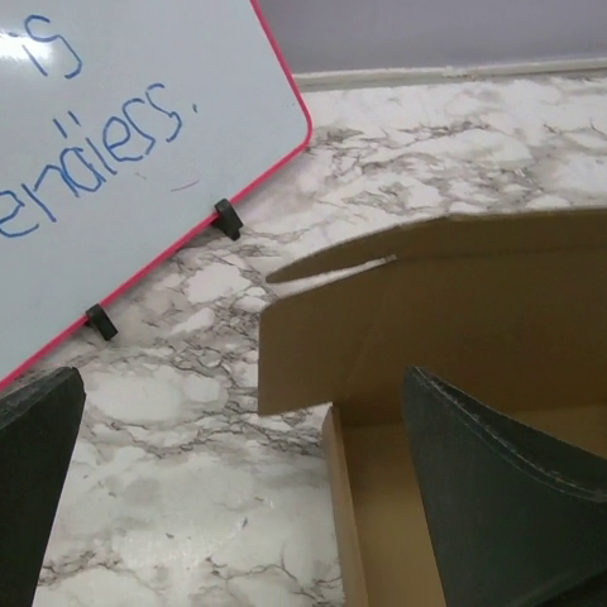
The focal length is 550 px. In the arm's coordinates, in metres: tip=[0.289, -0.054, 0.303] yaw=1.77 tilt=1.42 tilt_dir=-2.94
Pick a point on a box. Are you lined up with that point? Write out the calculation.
Box: pixel (558, 306)
Spot straight below the gripper: (256, 545)
Error right in the image ~ 0.152 m
Error up in the image ~ 0.079 m
Image right, in the arm's axes = (cos(yaw), sin(yaw)) = (cos(1.77), sin(1.77)) = (-0.198, 0.980)
Image up, in the arm's axes = (-sin(yaw), cos(yaw)) = (-0.980, -0.198)
Move = error right * image right + error up * image up = 0.152 * (-0.198, 0.980) + 0.079 * (-0.980, -0.198) = (-0.108, 0.133) m
New position = tip + move = (0.289, -0.054) + (-0.108, 0.133) = (0.181, 0.079) m
Distance to move = sqrt((-0.108)**2 + 0.133**2) = 0.171 m
Lined up (within 0.02 m)? 0.171 >= 0.02, so no
